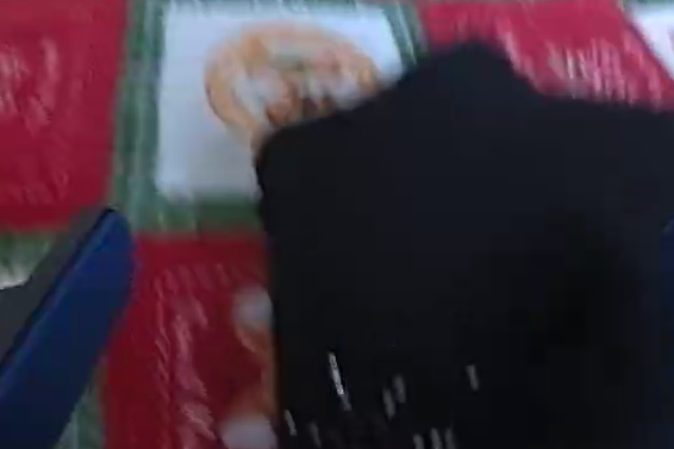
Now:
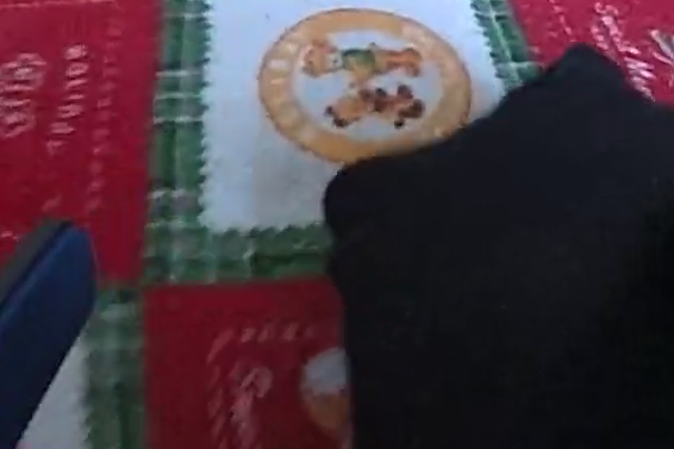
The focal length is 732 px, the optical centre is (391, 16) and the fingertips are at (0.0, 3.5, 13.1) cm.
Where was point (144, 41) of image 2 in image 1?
[110, 45]
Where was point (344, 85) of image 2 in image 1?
[277, 88]
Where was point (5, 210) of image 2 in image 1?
out of view
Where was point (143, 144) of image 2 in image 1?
[108, 128]
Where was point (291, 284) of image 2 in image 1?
[226, 239]
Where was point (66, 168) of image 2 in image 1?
[42, 144]
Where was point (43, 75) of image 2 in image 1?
[23, 70]
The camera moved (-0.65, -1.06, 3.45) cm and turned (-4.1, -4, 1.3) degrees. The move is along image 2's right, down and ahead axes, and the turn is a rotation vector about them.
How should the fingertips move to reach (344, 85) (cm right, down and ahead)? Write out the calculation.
Match in image 1: (277, 88)
Lens distortion: small
With the camera's turn undone = (277, 88) rotated by (4.1, 4, -1.3) degrees = (330, 37)
Disparity in y = 37 - 85 = -48 px
Pixels from centre = 37 - 16 = 21 px
Depth = (focal length · move down - pixels from centre · move ahead) / disparity = (732 · (-1.06) - 21 · 3.45) / (-48) = (-775.92 - 72.45) / (-48) = -848.37 / (-48) = 17.7 cm
Right of the camera = (x - centre x) · depth / focal length = (344 - 391) · 17.7 / 732 = -1.1 cm
Down from the camera = (y - centre y) · depth / focal length = (85 - 16) · 17.7 / 732 = 1.7 cm
From the fingertips = (right, down, depth) - fingertips = (-1.1, 1.7, 17.7) - (0.0, 3.5, 13.1) = (-1.1, -1.8, 4.6) cm
Is that point where the fingertips would close? no
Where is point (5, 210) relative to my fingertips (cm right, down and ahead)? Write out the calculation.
Match in image 1: out of view, so can't triangulate
Depth by eye ≈ 13.9 cm
Right of the camera ≈ -8.4 cm
Down from the camera ≈ 4.2 cm
From the fingertips = (right, down, depth) - fingertips = (-8.4, 4.2, 13.9) - (0.0, 3.5, 13.1) = (-8.4, 0.7, 0.8) cm
Is that point where the fingertips would close? no
